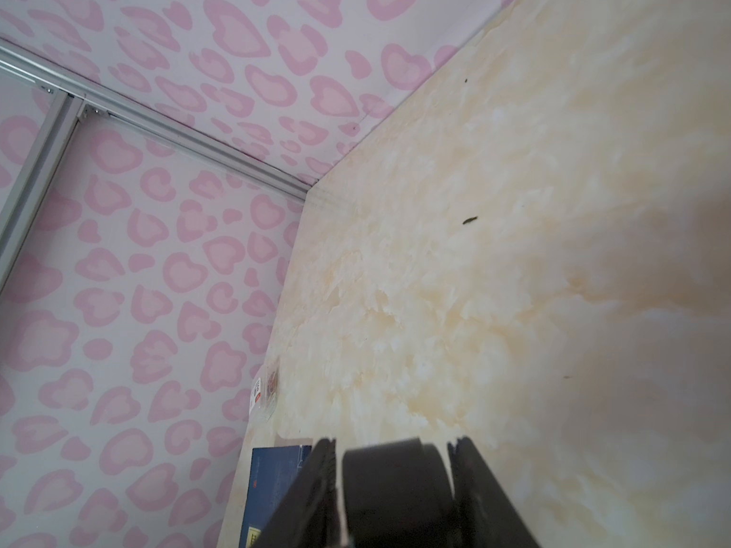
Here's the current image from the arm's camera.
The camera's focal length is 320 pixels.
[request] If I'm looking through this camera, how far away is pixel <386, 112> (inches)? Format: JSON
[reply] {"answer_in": 17.5}
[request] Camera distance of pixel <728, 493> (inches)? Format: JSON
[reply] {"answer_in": 3.4}
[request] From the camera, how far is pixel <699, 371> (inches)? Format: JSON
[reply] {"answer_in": 3.9}
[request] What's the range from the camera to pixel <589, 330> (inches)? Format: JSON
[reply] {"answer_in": 5.3}
